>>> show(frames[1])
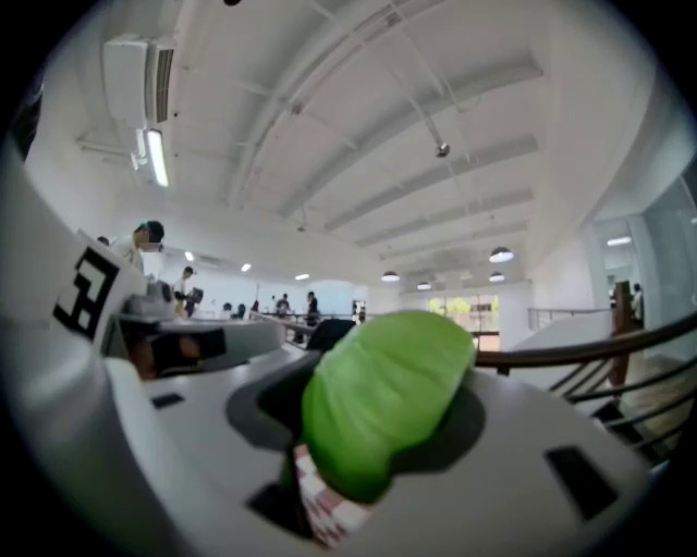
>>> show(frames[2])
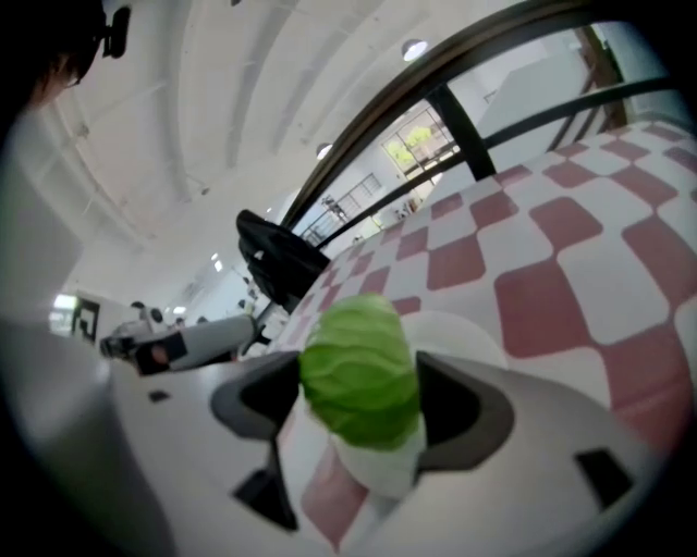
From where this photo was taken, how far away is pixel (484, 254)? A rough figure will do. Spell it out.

Fifteen centimetres.

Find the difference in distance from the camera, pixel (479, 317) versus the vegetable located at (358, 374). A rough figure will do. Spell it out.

Four centimetres.

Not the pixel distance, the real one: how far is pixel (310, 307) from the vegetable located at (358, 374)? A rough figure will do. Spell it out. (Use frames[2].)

Thirty-seven centimetres.

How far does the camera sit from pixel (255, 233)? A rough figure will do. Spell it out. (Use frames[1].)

Three hundred eighty centimetres.

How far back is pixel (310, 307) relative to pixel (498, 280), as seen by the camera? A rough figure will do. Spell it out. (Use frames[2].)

Thirty centimetres.

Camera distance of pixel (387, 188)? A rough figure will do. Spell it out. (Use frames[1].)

Three hundred twenty-two centimetres.

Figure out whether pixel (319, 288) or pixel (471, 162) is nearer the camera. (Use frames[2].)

Pixel (471, 162).

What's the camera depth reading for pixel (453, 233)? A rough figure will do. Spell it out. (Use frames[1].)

Four hundred thirty-two centimetres.

